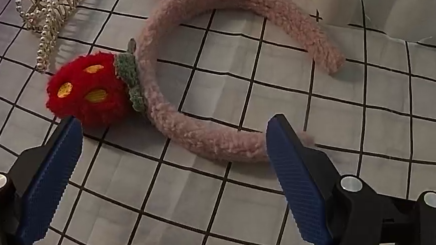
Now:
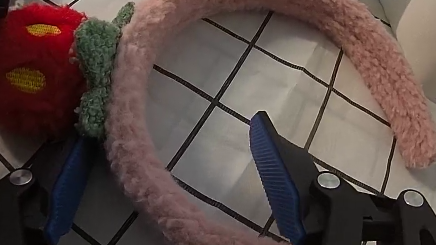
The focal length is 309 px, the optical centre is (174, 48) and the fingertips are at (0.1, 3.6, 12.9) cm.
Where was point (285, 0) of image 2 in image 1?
[218, 1]
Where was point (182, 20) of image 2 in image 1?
[162, 35]
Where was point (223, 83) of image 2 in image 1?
[196, 56]
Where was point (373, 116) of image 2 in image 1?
[294, 49]
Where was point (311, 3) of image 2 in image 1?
out of view
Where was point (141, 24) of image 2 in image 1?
[142, 48]
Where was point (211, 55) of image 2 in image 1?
[185, 43]
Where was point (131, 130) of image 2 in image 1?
[157, 99]
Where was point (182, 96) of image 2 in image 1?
[176, 69]
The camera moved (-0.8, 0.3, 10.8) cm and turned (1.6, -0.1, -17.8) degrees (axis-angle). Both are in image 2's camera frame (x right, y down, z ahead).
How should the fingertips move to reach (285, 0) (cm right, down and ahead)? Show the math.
Match in image 1: (218, 1)
Lens distortion: too large to triangulate
Depth by eye: about 14.6 cm
Right of the camera: about 5.6 cm
Down from the camera: about -2.4 cm
Offset = (right, down, depth) - fingertips = (5.6, -2.4, 14.6) - (0.1, 3.6, 12.9) = (5.5, -6.0, 1.7) cm
Between the fingers? no
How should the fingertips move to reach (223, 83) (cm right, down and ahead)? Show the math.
Match in image 1: (196, 56)
Lens distortion: small
With the camera's turn undone = (196, 56) rotated by (-1.6, 0.1, 17.8) degrees = (192, 71)
Disparity in x = 192 - 223 = -31 px
Pixels from centre = 192 - 174 = 18 px
Depth = (focal length * move right - pixels from centre * move ahead) / disparity = (309 * (-0.8) - 18 * 10.8) / (-31) = (-247.2 - 194.4) / (-31) = -441.6 / (-31) = 14.2 cm
Right of the camera = (x - centre x) * depth / focal length = (223 - 174) * 14.2 / 309 = 2.3 cm
Down from the camera = (y - centre y) * depth / focal length = (83 - 48) * 14.2 / 309 = 1.6 cm
Offset = (right, down, depth) - fingertips = (2.3, 1.6, 14.2) - (0.1, 3.6, 12.9) = (2.2, -2.0, 1.3) cm
Between the fingers? no
